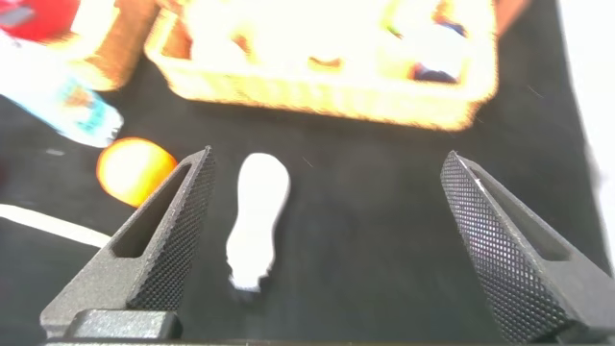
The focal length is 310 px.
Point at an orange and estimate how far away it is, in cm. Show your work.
Pixel: (135, 166)
Edge pixels: (108, 192), (154, 143)
Size in the image = √((154 - 108)² + (192 - 143)²) = 67 px
Real size ≈ 7.0 cm
Distance from the camera = focal length × real size / size in the image = 310 × 7.0 / 67 = 32.4 cm
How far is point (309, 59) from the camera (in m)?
0.40
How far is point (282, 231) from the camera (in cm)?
35.1
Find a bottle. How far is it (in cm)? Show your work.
Pixel: (263, 182)
Edge pixels: (245, 291), (268, 155)
Size in the image = √((268 - 245)² + (291 - 155)²) = 138 px
Real size ≈ 14.5 cm
Distance from the camera = focal length × real size / size in the image = 310 × 14.5 / 138 = 32.6 cm
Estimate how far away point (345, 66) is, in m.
0.39
